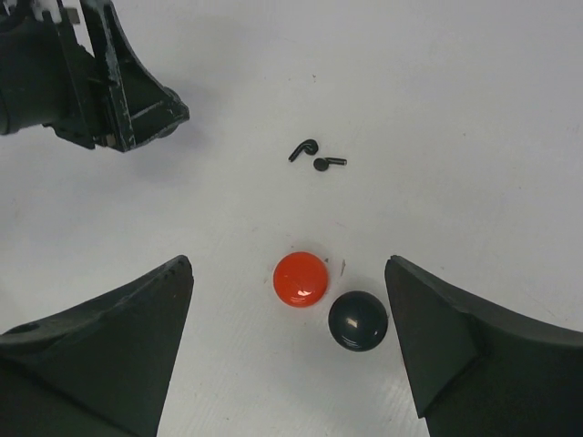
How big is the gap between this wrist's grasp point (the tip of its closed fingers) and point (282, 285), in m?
0.165

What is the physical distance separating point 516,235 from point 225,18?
415 millimetres

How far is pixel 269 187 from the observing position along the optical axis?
36.3cm

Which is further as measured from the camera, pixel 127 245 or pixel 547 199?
pixel 127 245

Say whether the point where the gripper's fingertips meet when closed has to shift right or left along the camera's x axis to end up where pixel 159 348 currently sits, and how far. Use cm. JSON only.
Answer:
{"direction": "left", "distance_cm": 4.1}

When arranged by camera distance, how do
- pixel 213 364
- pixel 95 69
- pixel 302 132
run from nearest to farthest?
1. pixel 95 69
2. pixel 213 364
3. pixel 302 132

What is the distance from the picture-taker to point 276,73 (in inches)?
15.98

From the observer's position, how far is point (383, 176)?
13.48 inches

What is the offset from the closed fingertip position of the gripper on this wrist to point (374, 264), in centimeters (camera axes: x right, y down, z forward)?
(7.5, 2.1, 16.9)

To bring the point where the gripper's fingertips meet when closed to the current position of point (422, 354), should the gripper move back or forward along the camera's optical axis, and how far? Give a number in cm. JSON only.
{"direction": "back", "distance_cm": 4.0}

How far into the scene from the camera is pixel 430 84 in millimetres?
363

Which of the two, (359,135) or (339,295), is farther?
(359,135)

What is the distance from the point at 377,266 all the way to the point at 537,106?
0.218 metres

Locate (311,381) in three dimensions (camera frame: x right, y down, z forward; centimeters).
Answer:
(1.5, 13.6, 29.9)

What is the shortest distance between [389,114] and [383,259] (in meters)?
0.151

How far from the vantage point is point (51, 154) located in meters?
0.437

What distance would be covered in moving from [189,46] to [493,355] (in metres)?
0.481

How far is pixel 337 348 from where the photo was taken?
30.3 cm

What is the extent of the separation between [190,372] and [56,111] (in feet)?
0.783

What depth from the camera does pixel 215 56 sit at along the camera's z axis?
432 mm

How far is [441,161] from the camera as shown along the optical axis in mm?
335

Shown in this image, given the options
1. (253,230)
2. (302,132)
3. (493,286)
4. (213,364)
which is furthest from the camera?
(302,132)

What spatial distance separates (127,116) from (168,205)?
0.140m

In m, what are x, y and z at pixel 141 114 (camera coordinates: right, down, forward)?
(-0.118, -0.083, 0.275)

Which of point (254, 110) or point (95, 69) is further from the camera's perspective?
point (254, 110)

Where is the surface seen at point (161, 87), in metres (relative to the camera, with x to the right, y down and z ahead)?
(-0.107, -0.109, 0.288)

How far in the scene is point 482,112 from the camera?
1.123ft
